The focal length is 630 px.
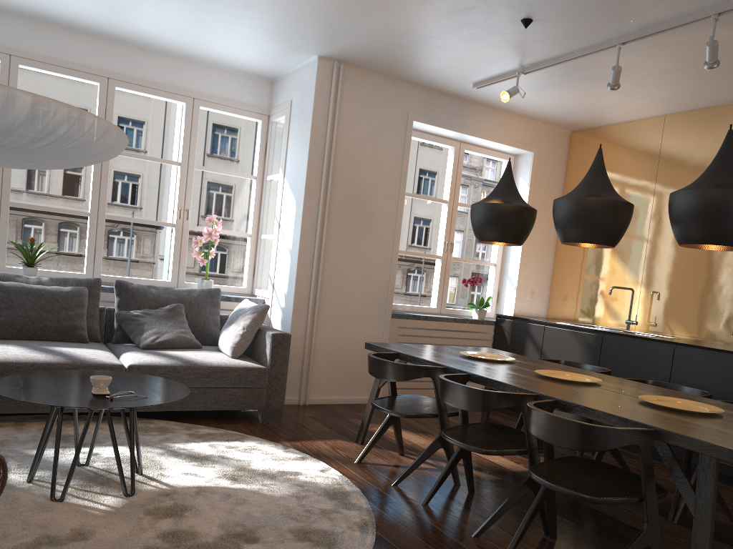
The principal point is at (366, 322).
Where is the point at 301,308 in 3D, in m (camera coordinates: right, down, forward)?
(-0.53, -0.11, 5.16)

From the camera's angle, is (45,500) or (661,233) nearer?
(45,500)

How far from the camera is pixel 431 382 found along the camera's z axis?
5.89 metres

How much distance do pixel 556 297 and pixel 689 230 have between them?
148 inches

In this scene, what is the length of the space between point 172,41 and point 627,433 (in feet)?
14.7

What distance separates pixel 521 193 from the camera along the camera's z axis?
629cm

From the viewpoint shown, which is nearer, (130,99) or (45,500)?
(45,500)

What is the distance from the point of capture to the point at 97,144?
2677mm

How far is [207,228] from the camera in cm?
537

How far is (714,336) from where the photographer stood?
197 inches

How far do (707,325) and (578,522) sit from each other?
2691mm

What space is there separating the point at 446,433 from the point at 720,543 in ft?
4.78

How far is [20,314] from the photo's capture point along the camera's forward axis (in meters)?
4.23

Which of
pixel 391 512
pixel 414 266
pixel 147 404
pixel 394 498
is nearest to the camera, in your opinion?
pixel 147 404

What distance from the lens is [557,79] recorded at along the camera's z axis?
193 inches

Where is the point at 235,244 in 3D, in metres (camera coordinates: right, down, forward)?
(-11.16, -6.67, 54.08)

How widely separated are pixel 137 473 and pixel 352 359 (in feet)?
8.34

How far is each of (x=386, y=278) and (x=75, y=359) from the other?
2.63m

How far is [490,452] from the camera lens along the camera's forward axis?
2.88m

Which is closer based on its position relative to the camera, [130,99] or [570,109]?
[570,109]

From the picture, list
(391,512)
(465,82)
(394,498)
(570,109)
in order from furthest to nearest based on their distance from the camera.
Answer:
(570,109) > (465,82) > (394,498) > (391,512)

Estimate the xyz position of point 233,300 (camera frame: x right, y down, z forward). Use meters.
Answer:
(-1.16, -0.19, 5.51)

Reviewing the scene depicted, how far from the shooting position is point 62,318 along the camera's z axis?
436cm
